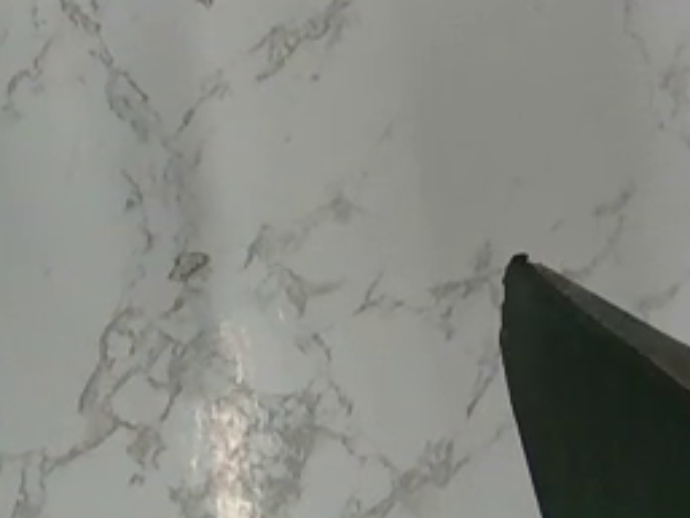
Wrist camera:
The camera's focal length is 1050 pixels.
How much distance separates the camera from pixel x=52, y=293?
Around 30.4 centimeters.

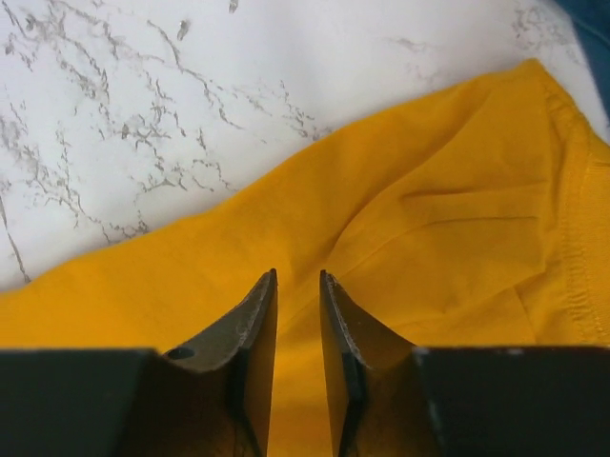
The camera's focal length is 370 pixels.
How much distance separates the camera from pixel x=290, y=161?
Around 17.2 centimeters.

